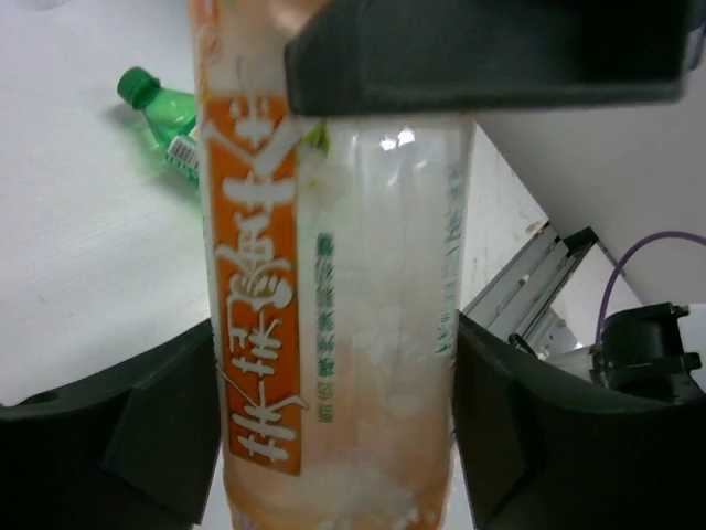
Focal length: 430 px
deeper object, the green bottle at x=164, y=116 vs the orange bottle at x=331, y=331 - the green bottle
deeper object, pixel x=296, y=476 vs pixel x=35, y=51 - pixel x=35, y=51
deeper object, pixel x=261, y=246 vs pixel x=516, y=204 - pixel x=516, y=204
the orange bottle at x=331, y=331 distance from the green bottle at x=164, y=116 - 313 mm
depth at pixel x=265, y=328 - 93 mm
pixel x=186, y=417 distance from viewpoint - 105 mm
